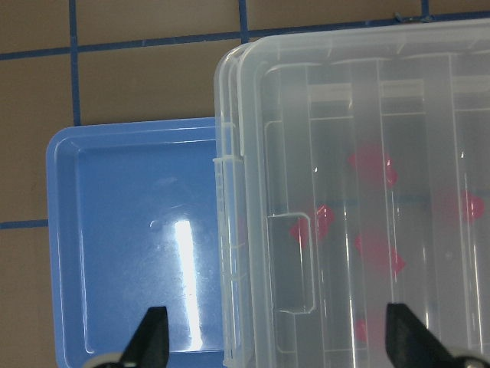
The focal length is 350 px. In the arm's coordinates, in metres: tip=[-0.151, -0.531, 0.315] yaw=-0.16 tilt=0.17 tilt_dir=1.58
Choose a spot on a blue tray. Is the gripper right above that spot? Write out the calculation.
Blue tray: at (132, 192)
Going straight down, the gripper lands at: (266, 242)
Error right in the image ≈ -0.182 m
Error up in the image ≈ 0.072 m
Image right, in the arm's axes = (cos(yaw), sin(yaw)) = (cos(-0.16), sin(-0.16)) = (0.987, -0.159)
Image up, in the arm's axes = (-sin(yaw), cos(yaw)) = (0.159, 0.987)
Move = error right · image right + error up · image up = -0.182 · (0.987, -0.159) + 0.072 · (0.159, 0.987) = (-0.168, 0.100) m
New position = tip + move = (-0.151, -0.531) + (-0.168, 0.100) = (-0.319, -0.431) m
Length of the move = √((-0.168)² + 0.100²) = 0.196 m
Lined up (within 0.02 m)? 0.196 ≥ 0.02, so no
